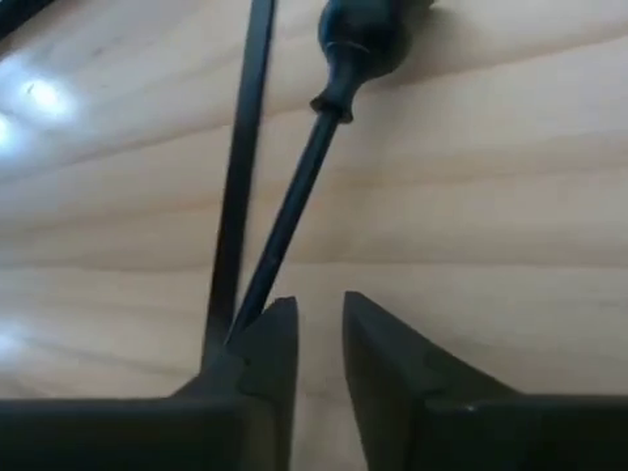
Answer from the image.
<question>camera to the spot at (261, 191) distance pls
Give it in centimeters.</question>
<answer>Approximately 13.1 centimeters.</answer>
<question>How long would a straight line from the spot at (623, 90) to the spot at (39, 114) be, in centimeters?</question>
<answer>Approximately 25.1 centimeters.</answer>
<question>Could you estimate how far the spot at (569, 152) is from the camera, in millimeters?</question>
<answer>Approximately 91 millimeters.</answer>
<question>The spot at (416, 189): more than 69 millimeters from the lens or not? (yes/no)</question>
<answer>Yes.</answer>
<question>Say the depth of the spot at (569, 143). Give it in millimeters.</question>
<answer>Approximately 92 millimeters.</answer>
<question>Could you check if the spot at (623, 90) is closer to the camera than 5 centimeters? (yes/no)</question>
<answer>No.</answer>
